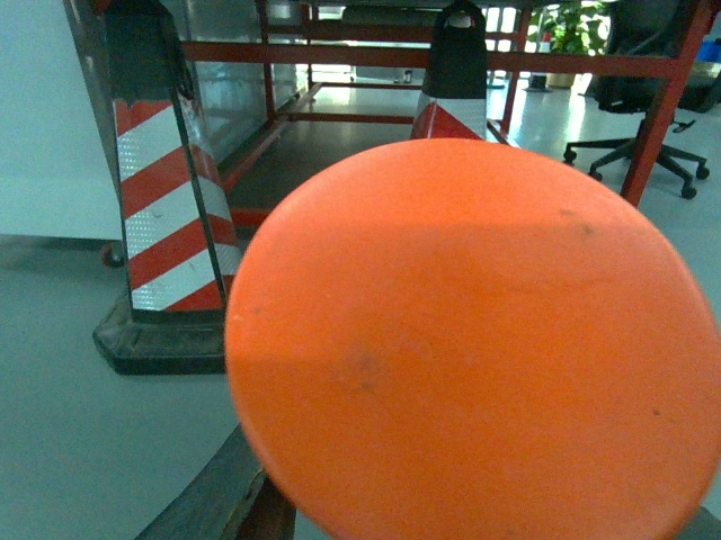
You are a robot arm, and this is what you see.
Query: Quick one: depth of pixel (206, 505)?
[1] 2.6 in
[2] 9.6 in
[3] 5.0 in
Result: 1
Query: Find the distance between pixel (122, 96) and the camera.
[1] 50.4 in
[2] 29.2 in
Result: 2
Query: does pixel (94, 104) sit closer to the lens than pixel (428, 198) does
[1] Yes
[2] No
Result: 2
Query: Which is the far one, pixel (160, 134) or pixel (551, 299)?
[1] pixel (160, 134)
[2] pixel (551, 299)
Result: 1
